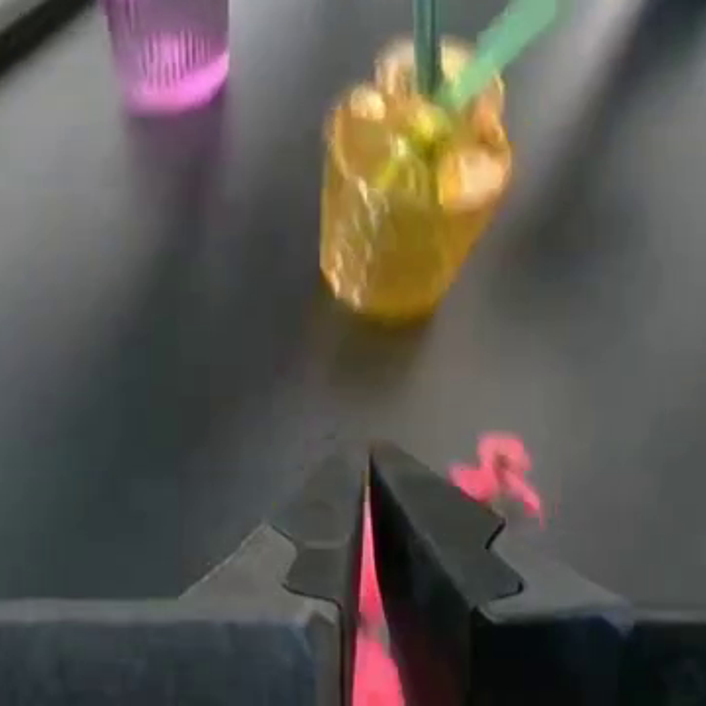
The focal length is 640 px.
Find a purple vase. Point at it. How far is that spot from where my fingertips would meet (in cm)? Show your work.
Where the fingertips would meet: pixel (368, 470), depth ≈ 11.0 cm
Purple vase: pixel (171, 32), depth ≈ 31.3 cm
Ahead = object depth − fingertip depth = 31.3 − 11.0 = 20.3 cm
Right of the fingertips ≈ -7.9 cm
Down from the fingertips ≈ -18.1 cm
Straight-line distance = √(ahead² + right² + down²) = √(20.3² + (-7.9)² + (-18.1)²) = 28.3 cm
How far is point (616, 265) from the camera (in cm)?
31.7
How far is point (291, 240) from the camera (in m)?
0.306
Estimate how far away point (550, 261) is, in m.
0.314
